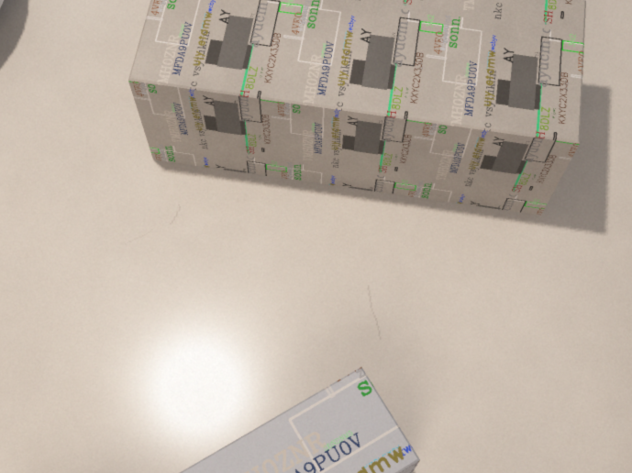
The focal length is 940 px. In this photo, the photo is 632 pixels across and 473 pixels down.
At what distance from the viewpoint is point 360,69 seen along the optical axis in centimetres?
40.4

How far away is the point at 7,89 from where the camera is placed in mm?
483

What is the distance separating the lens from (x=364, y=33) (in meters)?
0.411

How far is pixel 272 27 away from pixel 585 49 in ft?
0.601

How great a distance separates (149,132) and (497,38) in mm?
165

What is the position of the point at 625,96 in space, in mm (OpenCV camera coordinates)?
(161, -73, 485)

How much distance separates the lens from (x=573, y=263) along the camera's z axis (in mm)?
447

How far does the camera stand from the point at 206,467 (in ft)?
1.204

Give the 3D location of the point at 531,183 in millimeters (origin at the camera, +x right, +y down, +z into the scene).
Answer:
(99, -24, 429)

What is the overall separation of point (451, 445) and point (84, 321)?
0.576 ft

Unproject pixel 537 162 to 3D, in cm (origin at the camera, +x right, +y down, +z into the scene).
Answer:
(9.7, -3.2, 41.1)

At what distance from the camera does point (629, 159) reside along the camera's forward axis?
470 mm

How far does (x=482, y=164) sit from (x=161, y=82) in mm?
146

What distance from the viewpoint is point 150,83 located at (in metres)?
0.401

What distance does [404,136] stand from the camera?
16.04 inches

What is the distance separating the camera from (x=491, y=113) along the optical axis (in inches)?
15.57
